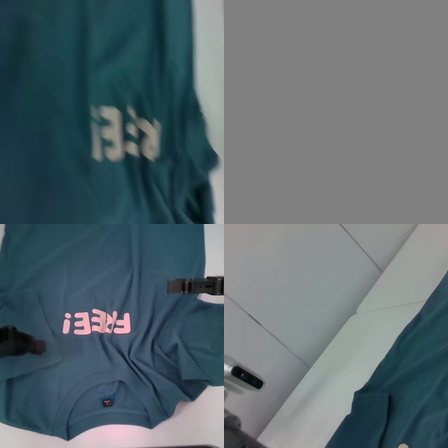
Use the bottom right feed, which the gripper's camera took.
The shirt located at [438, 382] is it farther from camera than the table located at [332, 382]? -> no
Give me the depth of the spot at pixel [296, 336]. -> Approximately 93.0 centimetres.
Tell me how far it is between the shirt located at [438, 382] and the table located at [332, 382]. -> roughly 32.4 centimetres
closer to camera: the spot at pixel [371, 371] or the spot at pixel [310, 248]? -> The spot at pixel [371, 371], I think.
